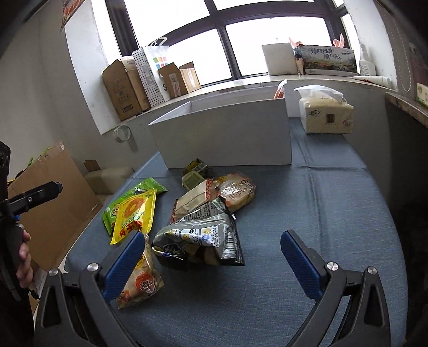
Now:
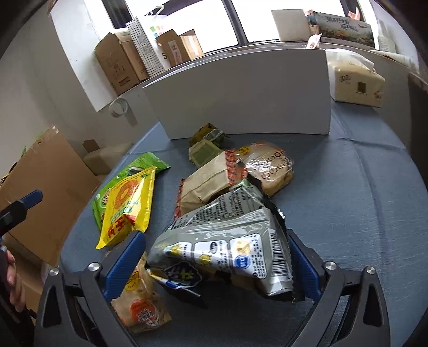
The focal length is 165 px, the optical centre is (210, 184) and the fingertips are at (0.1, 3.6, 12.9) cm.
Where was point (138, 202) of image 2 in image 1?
[143, 213]
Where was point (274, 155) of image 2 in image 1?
[241, 182]
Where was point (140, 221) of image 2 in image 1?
[145, 226]
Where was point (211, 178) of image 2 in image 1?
[195, 198]
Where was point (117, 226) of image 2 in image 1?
[127, 229]
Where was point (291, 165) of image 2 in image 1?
[252, 189]
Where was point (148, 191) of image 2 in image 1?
[151, 206]
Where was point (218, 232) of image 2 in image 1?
[195, 224]
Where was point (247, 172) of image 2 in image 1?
[219, 194]
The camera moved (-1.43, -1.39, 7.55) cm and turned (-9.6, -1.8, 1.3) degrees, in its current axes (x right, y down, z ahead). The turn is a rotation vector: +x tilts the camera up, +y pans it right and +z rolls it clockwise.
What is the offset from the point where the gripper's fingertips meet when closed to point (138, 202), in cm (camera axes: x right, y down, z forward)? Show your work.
Match in image 1: (143, 213)
Lens distortion: too large to triangulate
Depth ≈ 17.3 cm
Right of the camera ≈ -8.2 cm
Down from the camera ≈ 2.0 cm
From the fingertips = (right, down, depth) - fingertips = (-8.2, 2.0, 17.3) - (0.1, 3.6, 12.9) = (-8.3, -1.6, 4.4) cm
If I closed now, would that point be between the fingertips? no
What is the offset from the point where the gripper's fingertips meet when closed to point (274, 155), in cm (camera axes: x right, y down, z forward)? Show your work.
Match in image 1: (241, 182)
Lens distortion: too large to triangulate
Depth ≈ 16.1 cm
Right of the camera ≈ 6.6 cm
Down from the camera ≈ -3.0 cm
From the fingertips = (right, down, depth) - fingertips = (6.6, -3.0, 16.1) - (0.1, 3.6, 12.9) = (6.5, -6.6, 3.2) cm
If I closed now, would that point be between the fingertips? no
